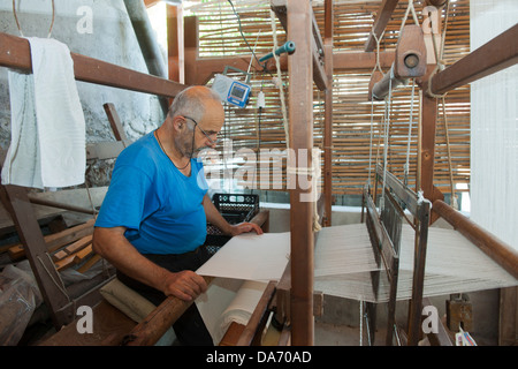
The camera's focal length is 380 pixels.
* **the elderly man distance to camera:** 1.45 m
* **the wooden plank near x=101, y=329 camera distance:** 1.30 m
